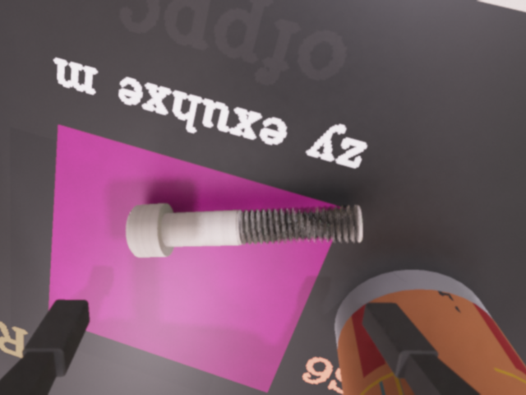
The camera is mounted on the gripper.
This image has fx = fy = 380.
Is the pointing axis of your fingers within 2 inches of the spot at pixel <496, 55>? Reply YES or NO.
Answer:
NO
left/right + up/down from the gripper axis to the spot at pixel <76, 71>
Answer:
left by 2.6 inches, then up by 3.1 inches
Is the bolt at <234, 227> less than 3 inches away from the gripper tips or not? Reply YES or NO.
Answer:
YES
